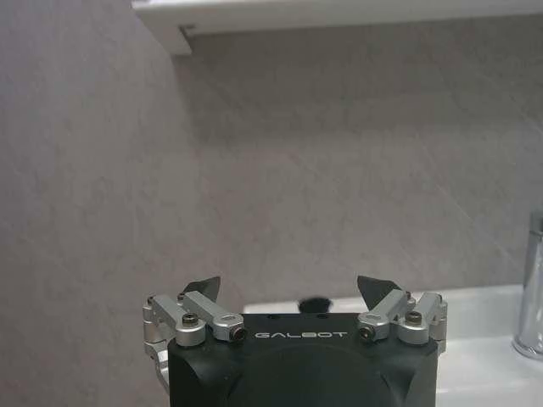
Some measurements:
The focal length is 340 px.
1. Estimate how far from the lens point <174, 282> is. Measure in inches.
20.8
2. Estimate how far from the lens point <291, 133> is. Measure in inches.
19.7
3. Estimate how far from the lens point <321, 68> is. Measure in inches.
19.1
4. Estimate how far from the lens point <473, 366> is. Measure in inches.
18.2
